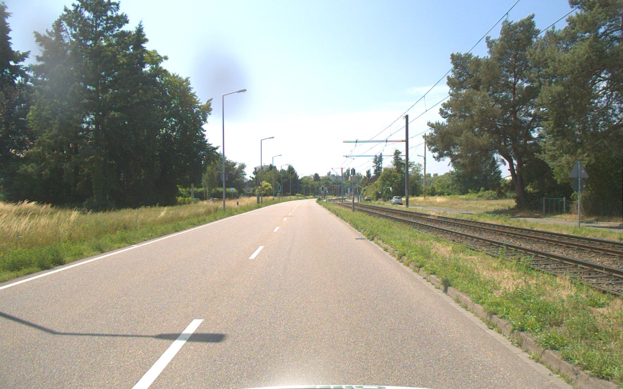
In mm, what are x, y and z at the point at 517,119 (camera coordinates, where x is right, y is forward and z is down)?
(17724, 46277, -6085)

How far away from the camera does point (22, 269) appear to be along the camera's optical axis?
9.59 meters

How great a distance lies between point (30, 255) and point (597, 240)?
679 inches

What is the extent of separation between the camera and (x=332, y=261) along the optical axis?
11.6 meters

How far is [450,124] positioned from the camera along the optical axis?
1769 inches

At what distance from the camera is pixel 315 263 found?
1121 cm

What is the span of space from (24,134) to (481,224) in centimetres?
4861

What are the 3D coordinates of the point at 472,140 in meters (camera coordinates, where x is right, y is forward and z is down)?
(12.39, 41.66, -3.88)

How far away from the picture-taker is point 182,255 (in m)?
12.3

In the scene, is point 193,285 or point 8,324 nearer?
point 8,324

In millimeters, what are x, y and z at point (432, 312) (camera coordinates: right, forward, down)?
(1455, 6611, 1462)

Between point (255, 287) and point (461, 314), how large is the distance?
10.7 ft

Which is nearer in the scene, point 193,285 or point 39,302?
point 39,302

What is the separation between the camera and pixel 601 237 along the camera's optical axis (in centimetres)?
1788

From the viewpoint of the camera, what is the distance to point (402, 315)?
647 cm

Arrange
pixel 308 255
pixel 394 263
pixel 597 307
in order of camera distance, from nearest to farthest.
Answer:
pixel 597 307 → pixel 394 263 → pixel 308 255

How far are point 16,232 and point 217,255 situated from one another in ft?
16.2

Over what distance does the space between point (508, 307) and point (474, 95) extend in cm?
4105

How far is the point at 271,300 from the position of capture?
7327mm

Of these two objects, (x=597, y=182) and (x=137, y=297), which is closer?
(x=137, y=297)

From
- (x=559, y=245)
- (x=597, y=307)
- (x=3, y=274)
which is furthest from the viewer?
(x=559, y=245)

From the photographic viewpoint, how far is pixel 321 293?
313 inches

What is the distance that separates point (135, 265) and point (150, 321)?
4964mm
